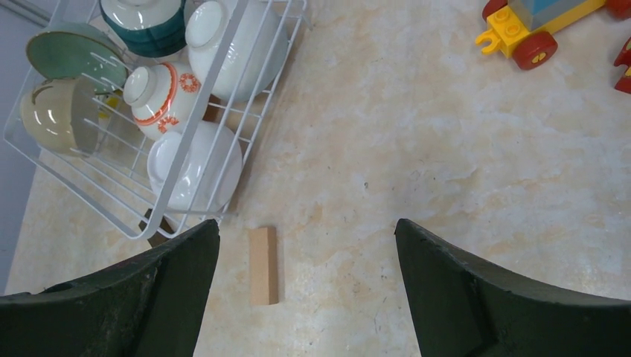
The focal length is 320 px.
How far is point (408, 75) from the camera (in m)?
0.304
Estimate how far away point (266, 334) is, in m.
0.317
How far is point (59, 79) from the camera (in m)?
0.421
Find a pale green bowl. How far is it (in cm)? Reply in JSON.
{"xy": [59, 47], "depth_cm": 43.3}
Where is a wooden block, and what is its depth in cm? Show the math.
Pixel: (263, 264)
Edge pixels: (262, 227), (264, 304)
Span in the image = √((264 - 262)² + (304 - 227)²) = 77 px
Actual span ≈ 7.4 cm
Depth = focal length · actual span / span in the image = 320 · 7.4 / 77 = 30.8 cm
